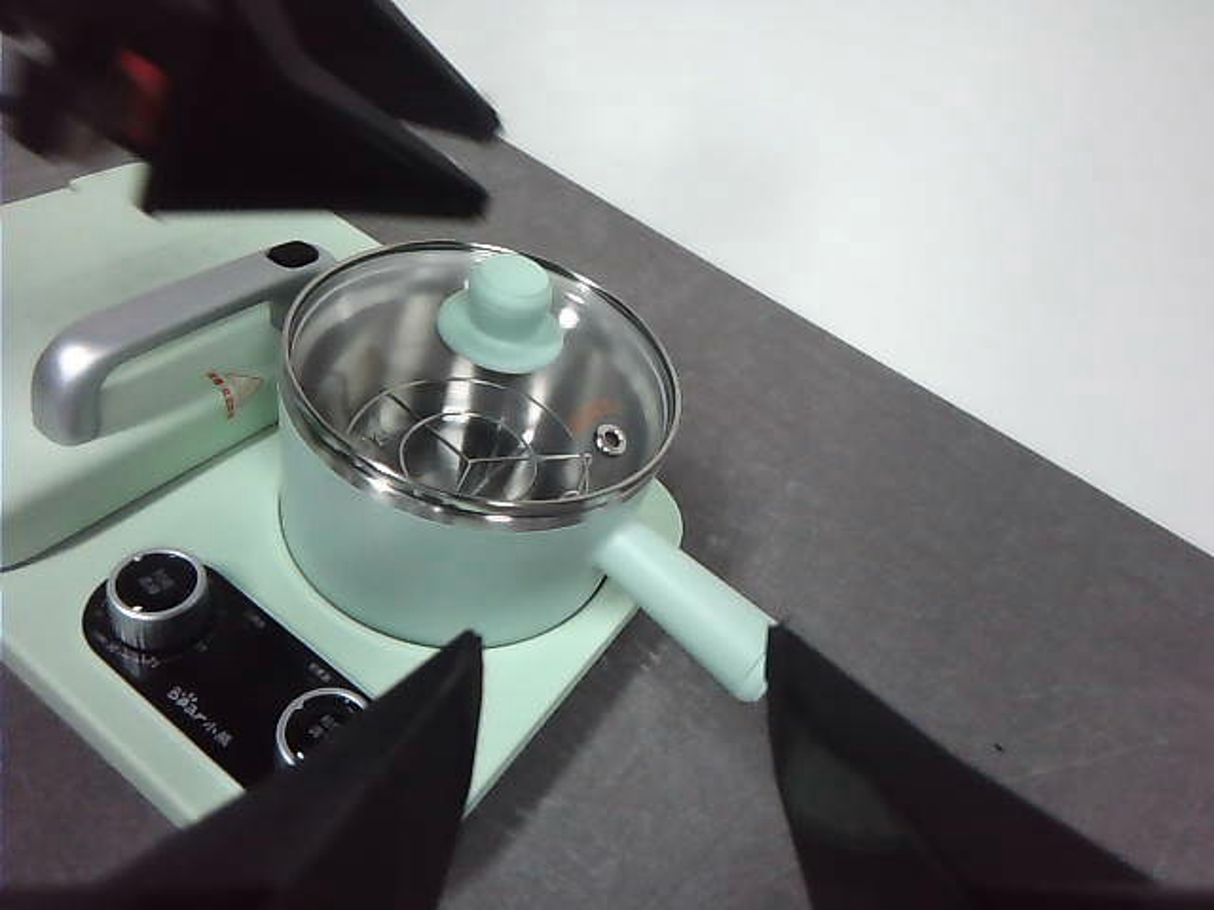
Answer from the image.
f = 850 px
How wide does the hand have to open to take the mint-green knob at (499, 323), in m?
About 0.042 m
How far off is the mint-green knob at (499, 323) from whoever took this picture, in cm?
About 31.4 cm
